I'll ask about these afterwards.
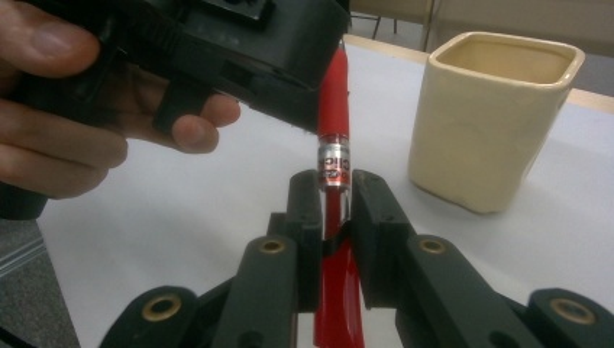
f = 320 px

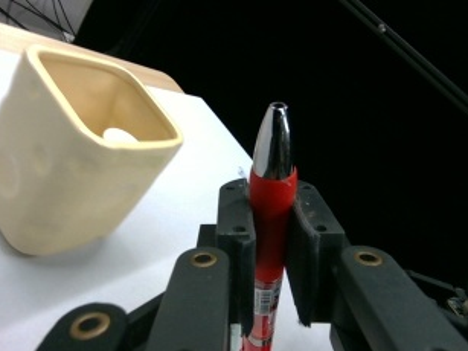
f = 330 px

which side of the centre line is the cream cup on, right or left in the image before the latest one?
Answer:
right
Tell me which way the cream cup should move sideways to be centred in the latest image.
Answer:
right
